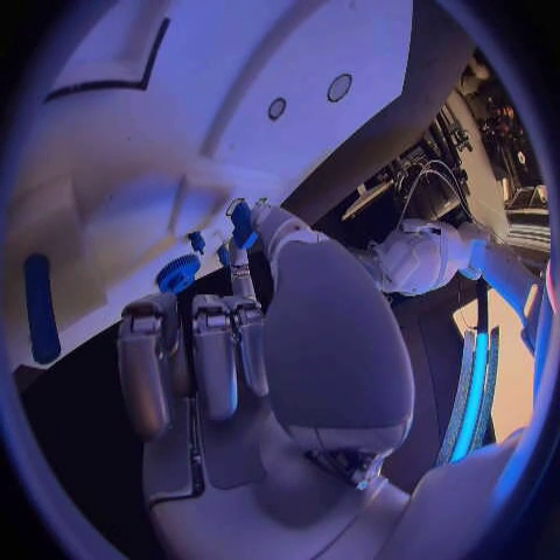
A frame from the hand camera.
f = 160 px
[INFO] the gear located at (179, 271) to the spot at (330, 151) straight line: 215 millimetres.
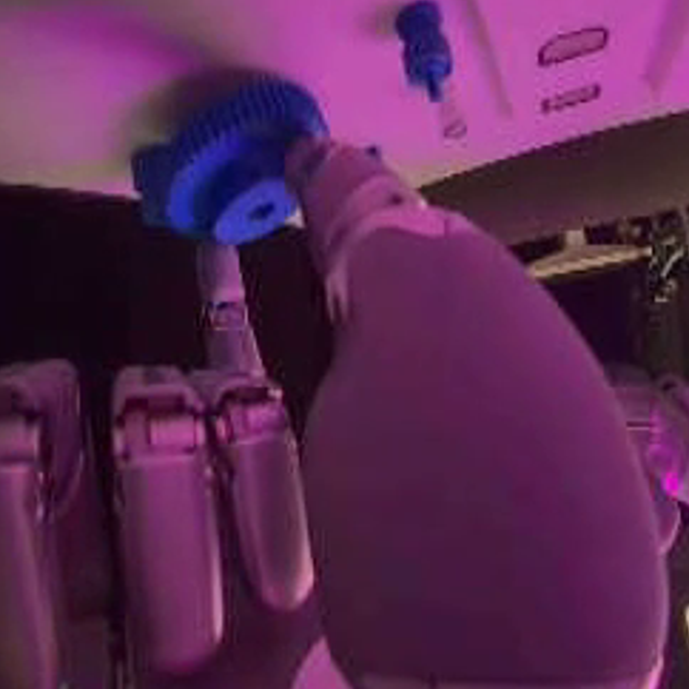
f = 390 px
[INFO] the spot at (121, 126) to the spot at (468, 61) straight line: 120 millimetres.
